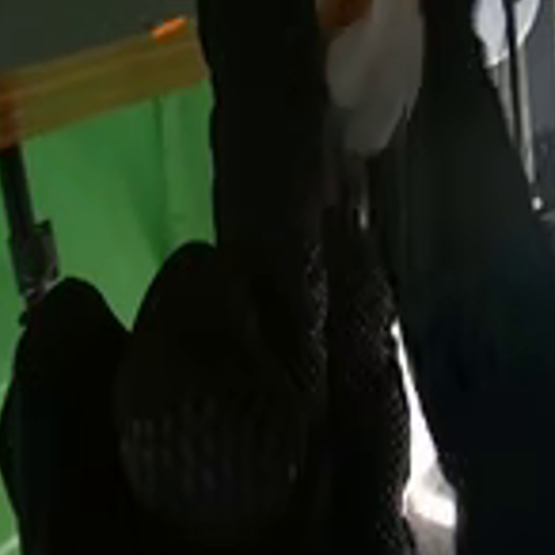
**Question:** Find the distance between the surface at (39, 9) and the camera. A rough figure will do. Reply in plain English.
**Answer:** The camera is separated from the surface at (39, 9) by 197 millimeters.

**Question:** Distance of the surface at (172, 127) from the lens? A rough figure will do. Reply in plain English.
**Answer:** The z-distance from the camera to the surface at (172, 127) is 1365 millimeters.

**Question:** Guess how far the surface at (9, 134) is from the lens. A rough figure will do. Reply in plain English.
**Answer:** The depth of the surface at (9, 134) is 330 millimeters.

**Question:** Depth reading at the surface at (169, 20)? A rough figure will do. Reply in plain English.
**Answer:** The surface at (169, 20) lies at roughly 282 millimeters from the camera.

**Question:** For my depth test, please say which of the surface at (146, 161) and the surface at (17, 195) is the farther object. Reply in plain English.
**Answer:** Checking the surface at (146, 161) against the surface at (17, 195), the farther from the camera turns out to be the surface at (146, 161).

